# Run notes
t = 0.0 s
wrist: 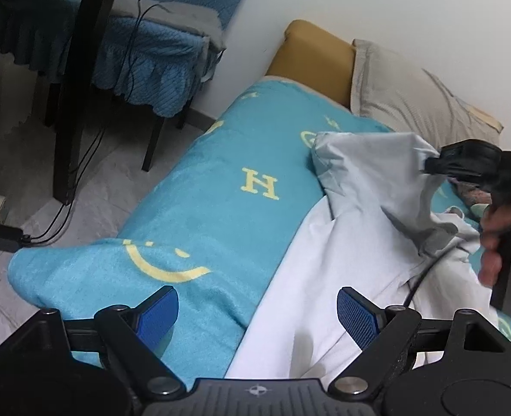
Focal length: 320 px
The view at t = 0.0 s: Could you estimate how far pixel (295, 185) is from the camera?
15 inches

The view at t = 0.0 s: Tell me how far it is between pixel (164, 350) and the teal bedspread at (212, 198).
6 inches

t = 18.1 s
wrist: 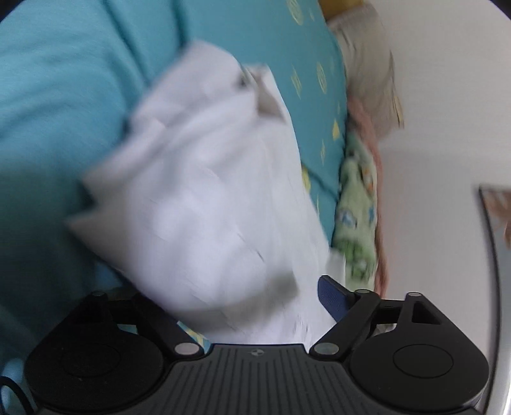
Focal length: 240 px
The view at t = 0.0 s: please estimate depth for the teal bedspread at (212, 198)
12 inches

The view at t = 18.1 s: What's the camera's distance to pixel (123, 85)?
3 inches

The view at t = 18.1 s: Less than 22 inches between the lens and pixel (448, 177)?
no

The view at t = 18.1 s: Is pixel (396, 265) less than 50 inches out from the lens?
yes

